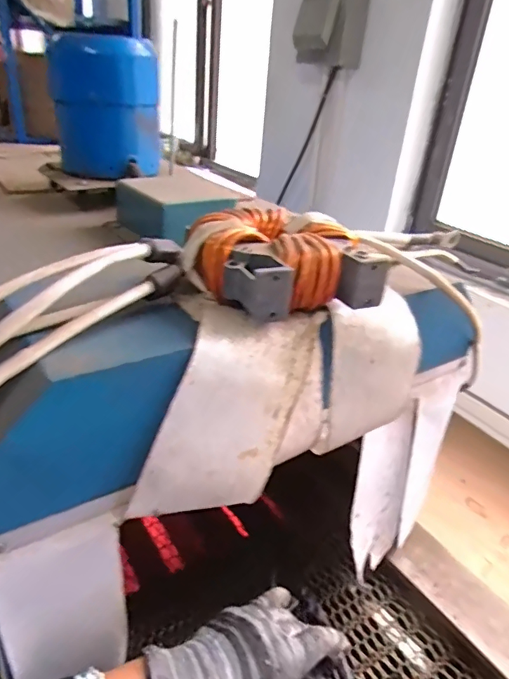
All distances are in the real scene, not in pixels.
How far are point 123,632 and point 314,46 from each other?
1405 millimetres

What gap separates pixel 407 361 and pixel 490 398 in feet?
2.667

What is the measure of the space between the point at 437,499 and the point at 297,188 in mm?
1055

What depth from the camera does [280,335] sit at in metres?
0.319

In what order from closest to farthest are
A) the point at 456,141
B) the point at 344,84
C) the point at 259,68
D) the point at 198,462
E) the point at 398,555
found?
the point at 198,462 → the point at 398,555 → the point at 456,141 → the point at 344,84 → the point at 259,68

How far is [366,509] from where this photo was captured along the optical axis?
47.9 cm

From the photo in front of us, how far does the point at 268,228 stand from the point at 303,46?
1.183 m

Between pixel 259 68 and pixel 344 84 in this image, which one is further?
pixel 259 68

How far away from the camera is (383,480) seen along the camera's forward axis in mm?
477

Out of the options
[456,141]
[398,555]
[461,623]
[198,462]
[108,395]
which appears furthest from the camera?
[456,141]

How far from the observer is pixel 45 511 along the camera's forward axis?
28.1cm

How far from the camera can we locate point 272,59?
5.436ft

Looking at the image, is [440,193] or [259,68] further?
[259,68]

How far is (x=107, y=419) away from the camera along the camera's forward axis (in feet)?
0.921

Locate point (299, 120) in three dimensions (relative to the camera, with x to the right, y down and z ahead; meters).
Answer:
(0.137, -0.659, 1.467)

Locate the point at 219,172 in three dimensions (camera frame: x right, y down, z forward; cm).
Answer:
(-15.7, -74.2, 216.7)

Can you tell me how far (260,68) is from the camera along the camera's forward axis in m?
2.547

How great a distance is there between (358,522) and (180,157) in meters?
2.508

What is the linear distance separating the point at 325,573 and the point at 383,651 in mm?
91

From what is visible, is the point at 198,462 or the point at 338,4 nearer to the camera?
the point at 198,462

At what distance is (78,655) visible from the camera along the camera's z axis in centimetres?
32.7

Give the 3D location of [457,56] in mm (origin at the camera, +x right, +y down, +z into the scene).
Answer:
(477, -667, 1145)

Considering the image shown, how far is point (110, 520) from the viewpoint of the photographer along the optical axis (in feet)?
1.002
